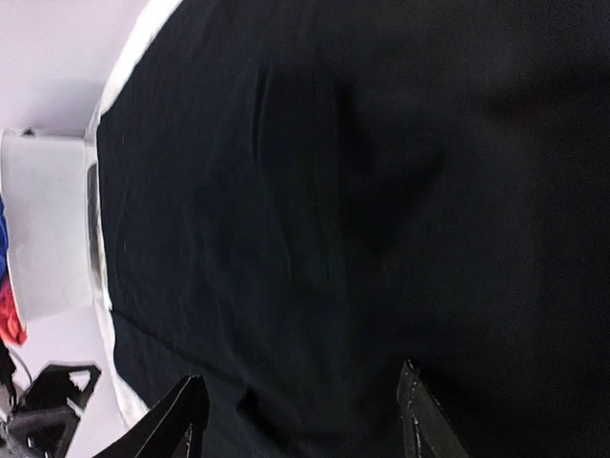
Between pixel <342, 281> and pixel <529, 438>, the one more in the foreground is pixel <529, 438>.
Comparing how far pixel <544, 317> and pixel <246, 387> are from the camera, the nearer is pixel <544, 317>.
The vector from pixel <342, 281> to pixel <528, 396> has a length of 7 cm.
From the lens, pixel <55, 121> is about 54 cm away.
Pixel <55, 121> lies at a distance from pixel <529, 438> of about 80 cm.
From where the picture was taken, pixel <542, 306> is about 6 cm away.
